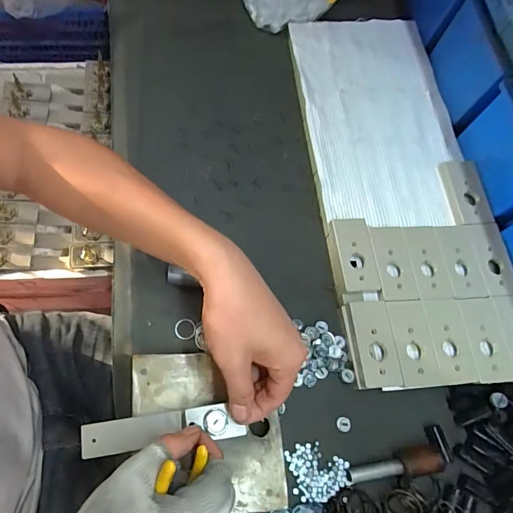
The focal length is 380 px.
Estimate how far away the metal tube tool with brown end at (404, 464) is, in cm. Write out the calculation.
Endpoints: (348, 476), (443, 457)
Real span ~ 9.8 cm
Span in the image = sqrt((443 - 348)**2 + (476 - 457)**2) = 97 px
Depth = focal length * real span / span in the image = 380 * 9.8 / 97 = 38.4 cm
